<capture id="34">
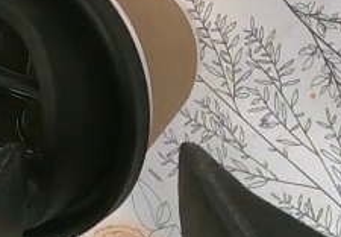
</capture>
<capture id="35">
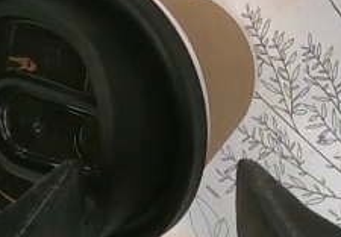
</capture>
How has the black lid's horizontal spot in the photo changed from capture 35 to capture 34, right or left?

left

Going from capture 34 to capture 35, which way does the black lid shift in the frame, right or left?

right

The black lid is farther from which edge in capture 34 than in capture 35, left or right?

right

